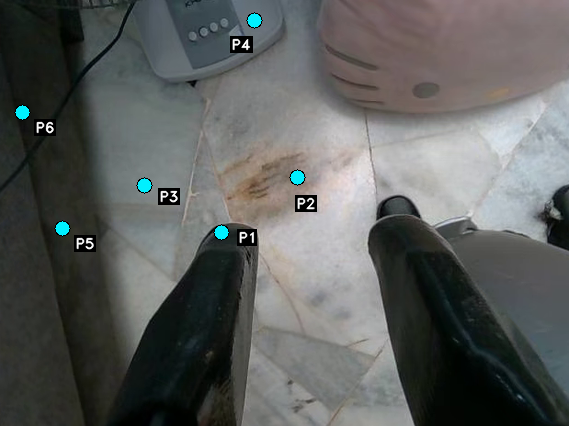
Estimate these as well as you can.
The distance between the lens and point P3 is sixty-seven centimetres.
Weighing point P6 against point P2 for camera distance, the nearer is point P6.
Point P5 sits fifty-two centimetres from the camera.
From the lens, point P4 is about fifty-eight centimetres away.
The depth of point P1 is nine centimetres.
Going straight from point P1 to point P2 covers fifty-five centimetres.
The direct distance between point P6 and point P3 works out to twenty-four centimetres.
